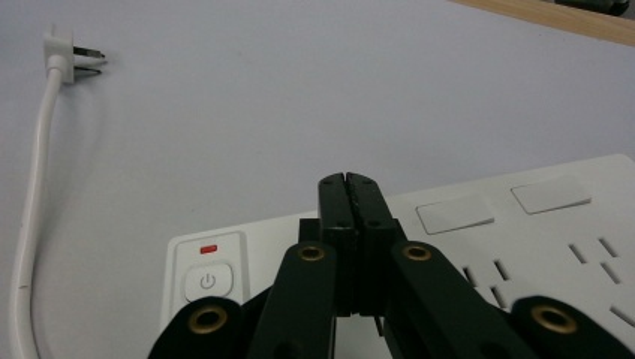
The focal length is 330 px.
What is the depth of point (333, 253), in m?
0.07
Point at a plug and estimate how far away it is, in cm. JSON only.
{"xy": [60, 51], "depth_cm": 22.8}
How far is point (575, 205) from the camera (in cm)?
13.5
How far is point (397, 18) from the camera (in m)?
0.28
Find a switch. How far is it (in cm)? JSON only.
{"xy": [208, 278], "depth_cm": 12.2}
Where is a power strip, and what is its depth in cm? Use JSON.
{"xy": [532, 228], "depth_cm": 13.0}
